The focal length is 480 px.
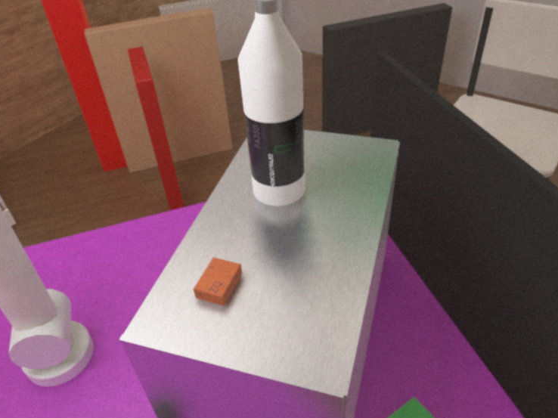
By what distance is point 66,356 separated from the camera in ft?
2.85

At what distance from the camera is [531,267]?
84.7 centimetres

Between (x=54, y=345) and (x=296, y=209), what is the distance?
0.50m

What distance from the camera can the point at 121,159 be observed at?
2.53 metres

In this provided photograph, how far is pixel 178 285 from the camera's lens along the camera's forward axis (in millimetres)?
662

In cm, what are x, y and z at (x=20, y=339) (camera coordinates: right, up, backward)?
(-43.9, -22.3, -81.0)

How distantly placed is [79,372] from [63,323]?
0.378ft

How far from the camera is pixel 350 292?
0.64 metres

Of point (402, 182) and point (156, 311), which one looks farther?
point (402, 182)

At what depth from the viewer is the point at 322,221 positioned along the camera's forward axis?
744mm

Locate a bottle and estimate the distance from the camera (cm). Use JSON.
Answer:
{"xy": [273, 106], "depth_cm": 65.7}

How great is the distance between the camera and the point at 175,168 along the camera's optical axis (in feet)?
8.33

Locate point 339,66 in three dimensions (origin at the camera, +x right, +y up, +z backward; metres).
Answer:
(0.298, 0.705, -2.378)

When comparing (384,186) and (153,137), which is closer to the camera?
(384,186)

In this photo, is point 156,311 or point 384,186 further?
point 384,186

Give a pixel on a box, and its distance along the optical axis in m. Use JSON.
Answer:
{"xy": [218, 281], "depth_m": 0.636}

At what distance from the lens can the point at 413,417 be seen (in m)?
0.82

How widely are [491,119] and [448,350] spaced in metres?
1.25

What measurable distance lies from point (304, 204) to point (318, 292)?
18.2 cm
